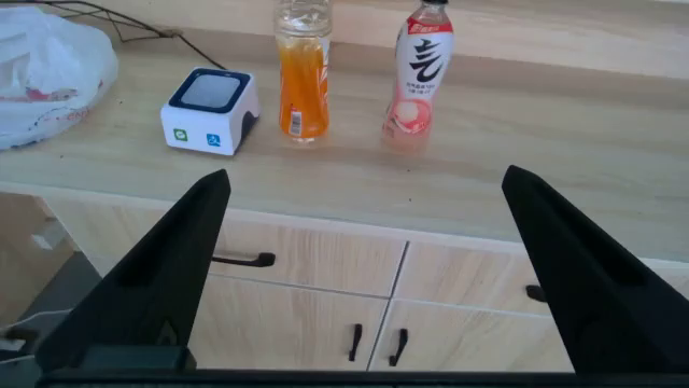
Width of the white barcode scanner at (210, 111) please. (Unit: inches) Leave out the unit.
4.7
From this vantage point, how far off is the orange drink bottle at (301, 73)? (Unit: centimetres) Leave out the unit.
42.2
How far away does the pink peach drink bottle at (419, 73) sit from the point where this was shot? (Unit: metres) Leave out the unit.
0.413
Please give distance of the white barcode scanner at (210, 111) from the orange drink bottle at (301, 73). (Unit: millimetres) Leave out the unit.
126
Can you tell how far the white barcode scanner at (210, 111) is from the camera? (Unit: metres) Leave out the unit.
0.443
